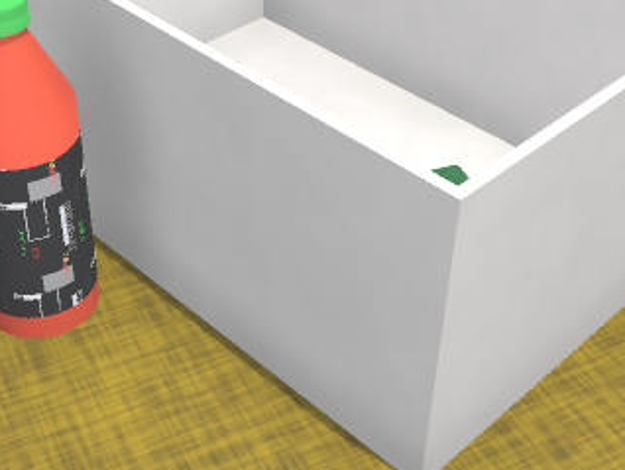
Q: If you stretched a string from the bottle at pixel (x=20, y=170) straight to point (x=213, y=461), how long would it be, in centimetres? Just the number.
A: 16.5
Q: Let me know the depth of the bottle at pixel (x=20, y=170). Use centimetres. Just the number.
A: 51.2
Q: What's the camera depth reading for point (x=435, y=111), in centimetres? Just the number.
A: 75.6
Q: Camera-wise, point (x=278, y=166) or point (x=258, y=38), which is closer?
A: point (x=278, y=166)
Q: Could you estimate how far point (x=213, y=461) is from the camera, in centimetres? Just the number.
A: 52.4
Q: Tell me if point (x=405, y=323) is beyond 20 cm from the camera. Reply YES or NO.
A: YES.
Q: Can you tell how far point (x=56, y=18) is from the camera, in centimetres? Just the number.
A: 56.5
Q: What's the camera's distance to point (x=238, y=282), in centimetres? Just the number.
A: 55.2
